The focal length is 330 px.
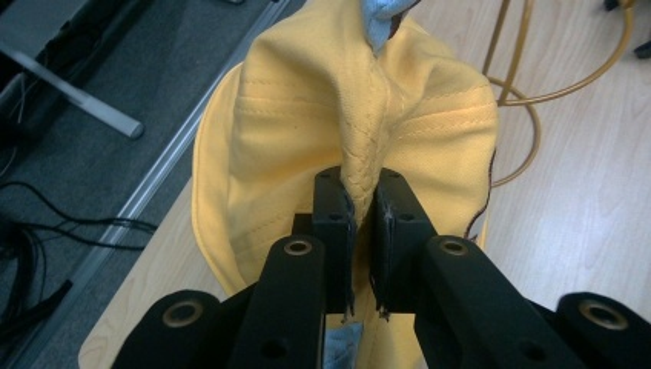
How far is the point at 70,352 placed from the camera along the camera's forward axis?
108.1 centimetres

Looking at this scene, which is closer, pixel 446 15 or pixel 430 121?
pixel 430 121

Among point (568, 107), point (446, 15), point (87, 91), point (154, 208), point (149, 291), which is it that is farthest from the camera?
point (87, 91)

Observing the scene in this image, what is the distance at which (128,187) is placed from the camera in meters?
1.259

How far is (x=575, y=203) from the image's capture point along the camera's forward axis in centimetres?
35.4

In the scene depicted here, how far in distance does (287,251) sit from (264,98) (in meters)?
0.072

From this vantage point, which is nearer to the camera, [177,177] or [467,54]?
[467,54]

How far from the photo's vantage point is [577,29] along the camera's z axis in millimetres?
429

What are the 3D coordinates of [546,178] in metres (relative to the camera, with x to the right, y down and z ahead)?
(0.245, -0.006, 0.369)

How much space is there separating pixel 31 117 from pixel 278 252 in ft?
6.571

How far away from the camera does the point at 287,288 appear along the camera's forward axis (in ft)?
0.202

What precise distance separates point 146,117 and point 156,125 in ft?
0.219

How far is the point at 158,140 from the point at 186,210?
990 mm

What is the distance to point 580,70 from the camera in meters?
0.408

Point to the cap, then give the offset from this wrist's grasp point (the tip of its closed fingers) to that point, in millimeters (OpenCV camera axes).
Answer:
[361,185], offset (0, -7, -20)

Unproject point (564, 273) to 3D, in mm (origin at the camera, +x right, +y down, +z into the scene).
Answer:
(241, 89, 334)

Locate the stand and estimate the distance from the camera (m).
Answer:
[555, 95], 0.402 m

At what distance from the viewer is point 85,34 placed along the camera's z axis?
1604 millimetres

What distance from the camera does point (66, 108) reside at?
1492 millimetres
